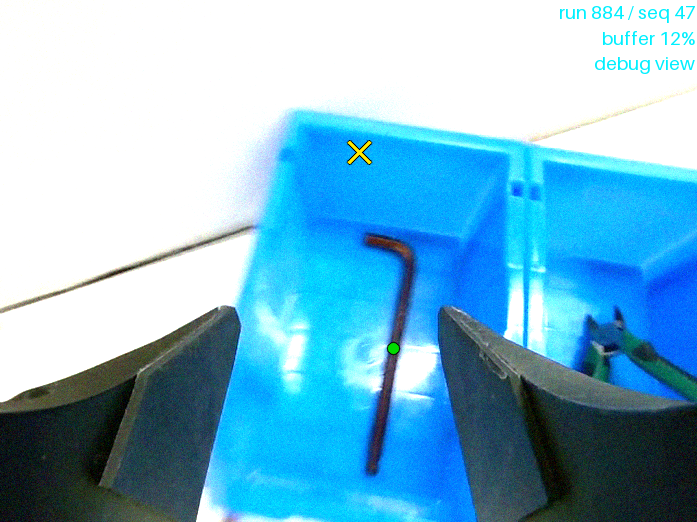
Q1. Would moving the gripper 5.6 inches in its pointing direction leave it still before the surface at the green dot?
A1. no

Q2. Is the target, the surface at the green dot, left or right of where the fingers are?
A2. right

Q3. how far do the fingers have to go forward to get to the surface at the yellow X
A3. about 6 inches

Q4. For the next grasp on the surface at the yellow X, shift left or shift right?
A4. right

